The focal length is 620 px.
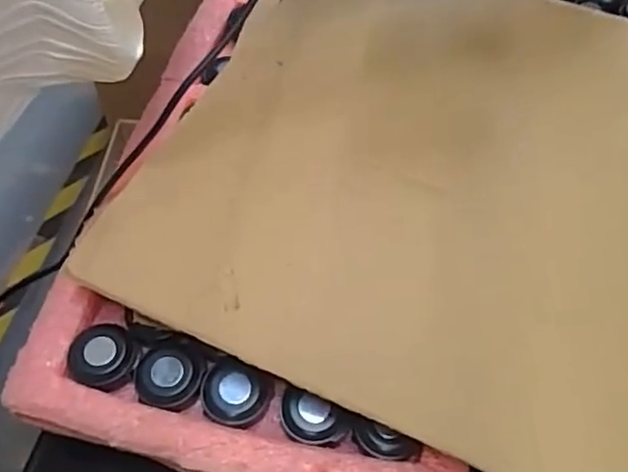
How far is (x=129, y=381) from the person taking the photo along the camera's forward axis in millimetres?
278

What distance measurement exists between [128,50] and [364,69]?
0.131 metres

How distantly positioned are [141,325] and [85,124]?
3.667 feet

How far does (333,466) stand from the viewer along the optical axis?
246 mm

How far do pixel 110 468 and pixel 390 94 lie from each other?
0.234 meters

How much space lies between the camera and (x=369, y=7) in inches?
14.32

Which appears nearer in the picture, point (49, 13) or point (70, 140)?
point (49, 13)

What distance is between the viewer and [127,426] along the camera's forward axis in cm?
25.5

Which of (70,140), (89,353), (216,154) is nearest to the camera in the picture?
(89,353)

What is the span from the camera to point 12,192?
51.17 inches

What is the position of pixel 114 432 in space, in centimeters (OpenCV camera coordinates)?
(-8.2, 8.1, 25.4)

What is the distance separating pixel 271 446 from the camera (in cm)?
25.0

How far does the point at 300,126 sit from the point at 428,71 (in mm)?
80

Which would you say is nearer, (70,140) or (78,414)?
(78,414)

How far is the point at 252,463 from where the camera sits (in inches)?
9.70

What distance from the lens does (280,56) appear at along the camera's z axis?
1.142 ft

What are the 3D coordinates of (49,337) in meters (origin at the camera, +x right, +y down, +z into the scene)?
(-0.119, 0.045, 0.277)

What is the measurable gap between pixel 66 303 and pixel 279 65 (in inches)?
6.70

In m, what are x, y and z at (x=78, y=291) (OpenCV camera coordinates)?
(-0.110, 0.026, 0.289)

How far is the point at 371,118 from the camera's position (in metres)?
0.322

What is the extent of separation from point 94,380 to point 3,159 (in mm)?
1208

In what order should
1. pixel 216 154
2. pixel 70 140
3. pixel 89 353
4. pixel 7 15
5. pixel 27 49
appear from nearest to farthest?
pixel 7 15, pixel 27 49, pixel 89 353, pixel 216 154, pixel 70 140

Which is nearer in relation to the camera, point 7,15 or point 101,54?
point 7,15
